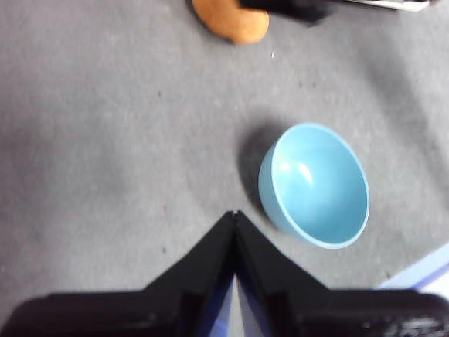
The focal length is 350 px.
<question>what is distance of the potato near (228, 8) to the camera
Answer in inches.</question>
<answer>Maybe 14.6 inches.</answer>
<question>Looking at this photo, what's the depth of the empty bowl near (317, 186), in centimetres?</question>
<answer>Approximately 38.4 centimetres.</answer>
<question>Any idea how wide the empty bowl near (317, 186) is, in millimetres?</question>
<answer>I'd put it at 116 millimetres.</answer>
